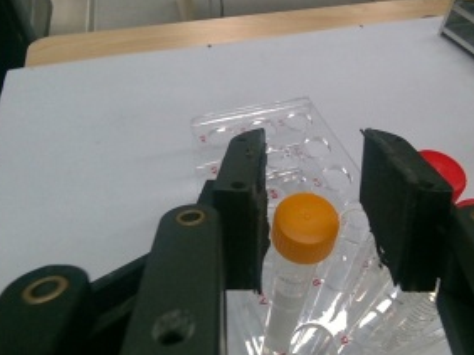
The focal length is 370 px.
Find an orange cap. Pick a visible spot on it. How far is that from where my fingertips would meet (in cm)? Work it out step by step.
Where the fingertips would meet: at (309, 161), depth: about 11.2 cm
Orange cap: at (305, 226), depth: about 9.7 cm
Forward = object depth - fingertip depth = 9.7 - 11.2 = -1.5 cm
Right of the fingertips: about -0.2 cm
Down from the fingertips: about 1.7 cm
Straight-line distance = sqrt(forward^2 + right^2 + down^2) = sqrt((-1.5)^2 + (-0.2)^2 + 1.7^2) = 2.3 cm
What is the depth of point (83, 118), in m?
0.32
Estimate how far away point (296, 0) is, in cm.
209.3
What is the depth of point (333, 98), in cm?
36.2
